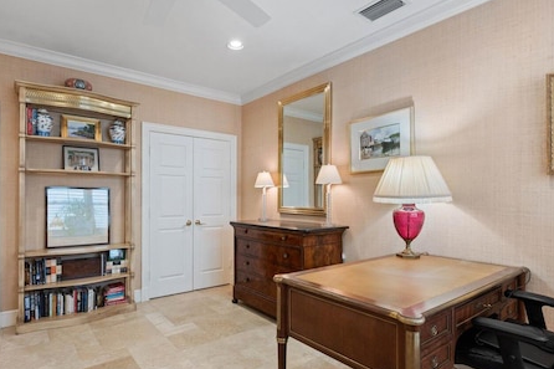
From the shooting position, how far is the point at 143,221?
3.84 metres

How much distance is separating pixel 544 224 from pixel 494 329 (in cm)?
107

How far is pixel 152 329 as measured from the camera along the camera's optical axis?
2.98 metres

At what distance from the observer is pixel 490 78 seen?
2266 mm

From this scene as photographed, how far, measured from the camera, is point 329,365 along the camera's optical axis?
8.01 ft

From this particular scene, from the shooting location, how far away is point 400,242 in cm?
273

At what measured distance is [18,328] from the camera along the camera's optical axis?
2.82 meters

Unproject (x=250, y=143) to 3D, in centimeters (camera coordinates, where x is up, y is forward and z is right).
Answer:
(59, 457, -40)

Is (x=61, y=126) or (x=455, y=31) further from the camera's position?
(x=61, y=126)

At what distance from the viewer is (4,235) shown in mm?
2994

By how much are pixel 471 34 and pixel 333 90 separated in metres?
1.31

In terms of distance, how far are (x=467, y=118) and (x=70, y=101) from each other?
11.8 feet

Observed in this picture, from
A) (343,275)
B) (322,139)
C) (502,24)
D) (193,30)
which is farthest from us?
(322,139)

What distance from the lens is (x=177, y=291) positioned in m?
4.08

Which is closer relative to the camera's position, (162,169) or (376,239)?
(376,239)

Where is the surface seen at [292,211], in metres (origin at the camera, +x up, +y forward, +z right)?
(-0.33, 3.83, 0.18)

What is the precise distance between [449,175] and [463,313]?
122 cm

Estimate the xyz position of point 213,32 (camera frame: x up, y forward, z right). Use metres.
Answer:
(1.38, 2.86, -0.59)

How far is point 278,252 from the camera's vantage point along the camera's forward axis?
3124 mm

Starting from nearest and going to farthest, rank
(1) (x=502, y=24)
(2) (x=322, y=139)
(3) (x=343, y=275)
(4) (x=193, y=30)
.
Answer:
1. (3) (x=343, y=275)
2. (1) (x=502, y=24)
3. (4) (x=193, y=30)
4. (2) (x=322, y=139)

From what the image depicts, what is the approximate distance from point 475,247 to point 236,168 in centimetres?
320

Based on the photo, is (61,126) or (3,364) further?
(61,126)

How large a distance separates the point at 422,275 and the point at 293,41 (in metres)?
2.36
